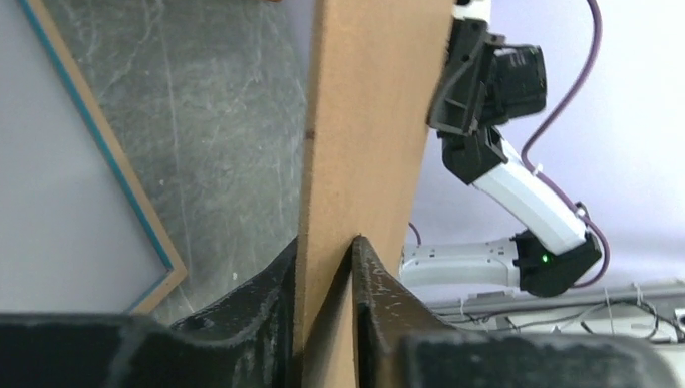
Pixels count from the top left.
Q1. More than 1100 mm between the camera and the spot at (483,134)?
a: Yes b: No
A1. b

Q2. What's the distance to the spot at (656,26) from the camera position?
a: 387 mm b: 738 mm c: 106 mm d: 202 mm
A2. b

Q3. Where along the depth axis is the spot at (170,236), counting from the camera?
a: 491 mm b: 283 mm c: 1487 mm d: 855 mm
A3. a

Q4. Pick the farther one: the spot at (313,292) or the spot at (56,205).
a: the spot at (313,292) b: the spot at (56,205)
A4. b

